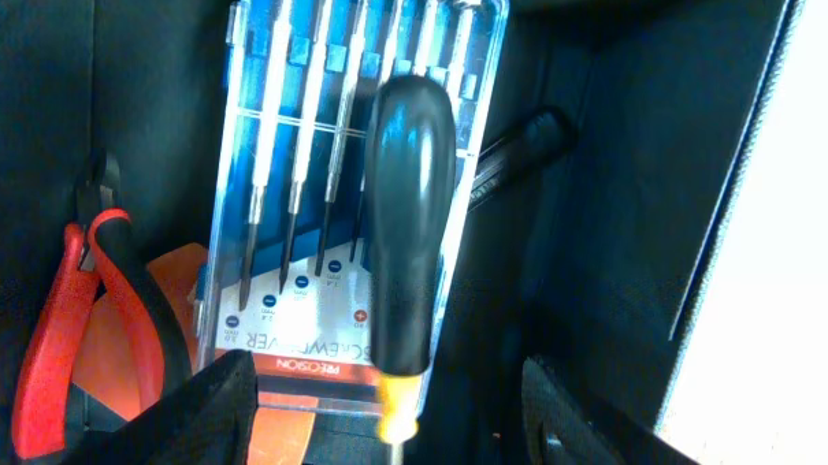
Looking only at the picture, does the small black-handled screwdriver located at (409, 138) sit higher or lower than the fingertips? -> Higher.
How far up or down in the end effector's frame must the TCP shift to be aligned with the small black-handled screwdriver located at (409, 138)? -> Up 4.3 cm.
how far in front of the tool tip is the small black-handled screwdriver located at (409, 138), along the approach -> 3.3 cm.
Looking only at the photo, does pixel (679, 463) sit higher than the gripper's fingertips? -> No.
